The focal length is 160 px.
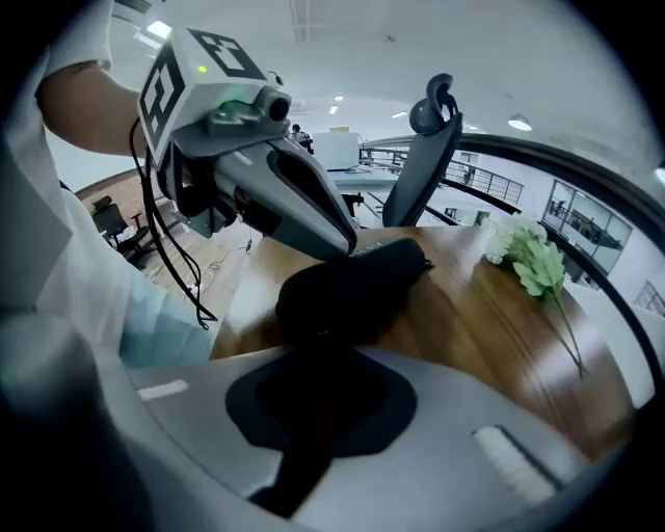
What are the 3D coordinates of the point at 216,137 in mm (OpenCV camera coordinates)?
(-65, -73, 66)

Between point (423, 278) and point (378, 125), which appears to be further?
point (378, 125)

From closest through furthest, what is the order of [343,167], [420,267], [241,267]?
[420,267] < [343,167] < [241,267]

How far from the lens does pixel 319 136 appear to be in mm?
806

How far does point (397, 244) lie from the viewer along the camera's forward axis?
5.43 inches

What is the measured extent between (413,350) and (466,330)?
0.07 m

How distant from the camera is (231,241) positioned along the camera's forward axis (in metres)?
1.93

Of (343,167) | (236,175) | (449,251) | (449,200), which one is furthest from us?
(449,200)

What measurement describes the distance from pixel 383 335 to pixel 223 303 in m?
1.35

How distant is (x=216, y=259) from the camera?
161.9 centimetres

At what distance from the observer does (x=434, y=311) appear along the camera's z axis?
0.476 feet

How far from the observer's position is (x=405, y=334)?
0.13 metres

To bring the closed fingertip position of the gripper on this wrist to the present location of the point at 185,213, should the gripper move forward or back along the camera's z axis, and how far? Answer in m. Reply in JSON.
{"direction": "back", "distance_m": 0.019}

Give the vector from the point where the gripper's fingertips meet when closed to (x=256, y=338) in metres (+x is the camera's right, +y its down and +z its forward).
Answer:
(-0.059, 0.017, 0.022)

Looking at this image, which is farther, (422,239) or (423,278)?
(422,239)

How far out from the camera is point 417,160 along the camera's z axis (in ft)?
1.51

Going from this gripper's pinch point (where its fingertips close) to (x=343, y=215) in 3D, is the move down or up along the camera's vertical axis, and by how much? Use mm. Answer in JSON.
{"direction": "up", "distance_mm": 89}

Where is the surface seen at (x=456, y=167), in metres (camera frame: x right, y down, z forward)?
(3.300, -2.424, 3.021)

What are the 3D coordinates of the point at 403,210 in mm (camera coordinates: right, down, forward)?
(230, -158, 443)

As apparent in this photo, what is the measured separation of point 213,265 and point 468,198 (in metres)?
5.56

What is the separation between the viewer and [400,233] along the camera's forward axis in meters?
0.28

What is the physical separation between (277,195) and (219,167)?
1.43 inches

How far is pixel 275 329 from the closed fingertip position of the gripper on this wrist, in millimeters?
52

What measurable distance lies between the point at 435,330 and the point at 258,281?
206 mm

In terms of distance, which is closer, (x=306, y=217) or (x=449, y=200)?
(x=306, y=217)

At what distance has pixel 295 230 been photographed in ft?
0.30

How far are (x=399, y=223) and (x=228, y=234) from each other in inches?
95.39
